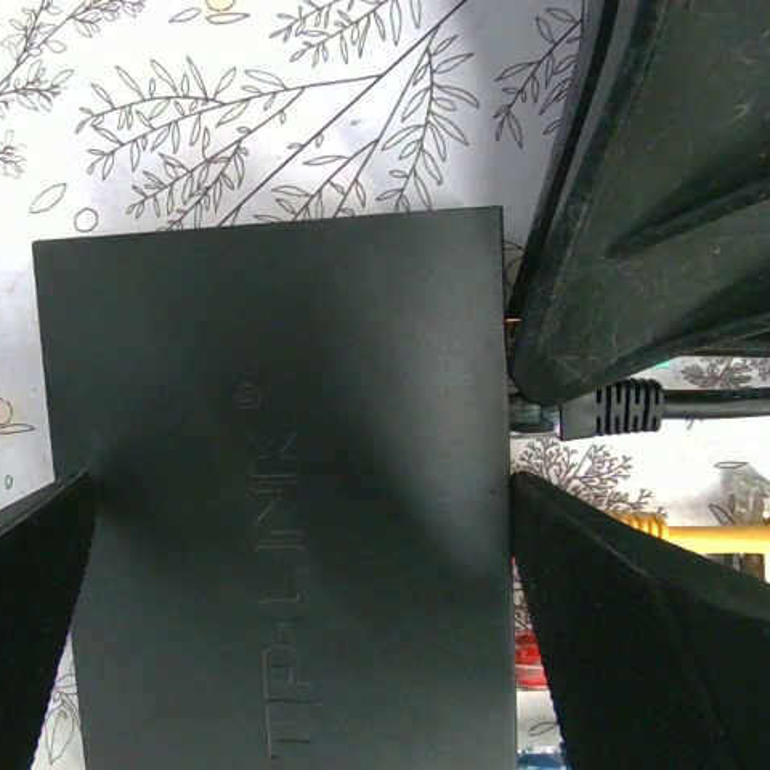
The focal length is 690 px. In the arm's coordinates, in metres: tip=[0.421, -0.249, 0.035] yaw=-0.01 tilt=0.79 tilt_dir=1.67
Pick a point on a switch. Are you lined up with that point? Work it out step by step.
Switch: at (271, 369)
Spot straight below the gripper: (303, 479)
Error right in the picture ≈ -0.005 m
Error up in the picture ≈ 0.024 m
Picture right, in the arm's axes = (cos(yaw), sin(yaw)) = (cos(-0.01), sin(-0.01)) = (1.000, -0.010)
Picture up, in the arm's axes = (-sin(yaw), cos(yaw)) = (0.010, 1.000)
Move = error right * picture right + error up * picture up = -0.005 * (1.000, -0.010) + 0.024 * (0.010, 1.000) = (-0.005, 0.024) m
Goal = tip + move = (0.421, -0.249) + (-0.005, 0.024) = (0.416, -0.225) m
Distance to move = sqrt((-0.005)^2 + 0.024^2) = 0.025 m
Lined up (within 0.02 m)? 0.025 >= 0.02, so no
